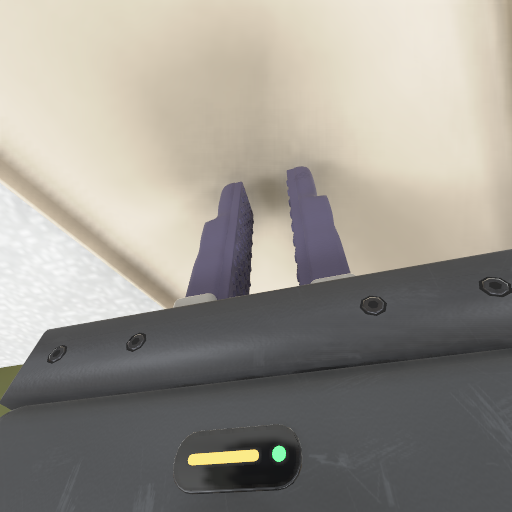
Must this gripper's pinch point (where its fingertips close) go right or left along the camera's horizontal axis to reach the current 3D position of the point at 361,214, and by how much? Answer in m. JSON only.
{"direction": "right", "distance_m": 0.053}

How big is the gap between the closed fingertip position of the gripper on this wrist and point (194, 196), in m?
0.045

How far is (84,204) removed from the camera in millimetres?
175

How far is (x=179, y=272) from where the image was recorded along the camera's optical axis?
8.21 inches

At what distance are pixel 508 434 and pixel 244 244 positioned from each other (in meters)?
0.097

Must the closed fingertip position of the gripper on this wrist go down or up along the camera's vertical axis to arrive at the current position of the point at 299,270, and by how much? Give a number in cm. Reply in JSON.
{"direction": "down", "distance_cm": 3.4}

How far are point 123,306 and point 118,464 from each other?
0.209 meters

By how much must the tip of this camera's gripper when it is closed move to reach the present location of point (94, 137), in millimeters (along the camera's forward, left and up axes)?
(1, 85, 27)

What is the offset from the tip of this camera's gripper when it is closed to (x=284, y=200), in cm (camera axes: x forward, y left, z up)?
(2.1, -0.9, 0.0)

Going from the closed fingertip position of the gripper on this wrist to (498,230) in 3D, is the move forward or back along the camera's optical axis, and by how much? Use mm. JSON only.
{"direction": "forward", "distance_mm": 31}

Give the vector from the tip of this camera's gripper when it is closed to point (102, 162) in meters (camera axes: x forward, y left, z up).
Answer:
(0.009, 0.085, 0.018)

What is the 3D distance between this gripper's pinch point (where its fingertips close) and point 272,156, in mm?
20

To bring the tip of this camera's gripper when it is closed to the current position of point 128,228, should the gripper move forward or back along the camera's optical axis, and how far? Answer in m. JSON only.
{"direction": "forward", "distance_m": 0.036}

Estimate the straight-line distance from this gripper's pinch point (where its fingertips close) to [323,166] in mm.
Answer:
33

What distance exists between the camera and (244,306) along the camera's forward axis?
6.7 cm

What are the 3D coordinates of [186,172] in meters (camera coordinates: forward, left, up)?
(0.161, 0.036, 0.043)

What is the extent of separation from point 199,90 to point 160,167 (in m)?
0.044

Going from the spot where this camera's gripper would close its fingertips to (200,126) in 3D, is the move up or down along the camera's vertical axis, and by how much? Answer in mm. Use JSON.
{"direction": "up", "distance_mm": 31}

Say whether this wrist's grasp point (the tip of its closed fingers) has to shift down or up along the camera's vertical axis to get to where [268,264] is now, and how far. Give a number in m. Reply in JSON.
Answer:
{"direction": "down", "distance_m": 0.036}

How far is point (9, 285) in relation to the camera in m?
0.228
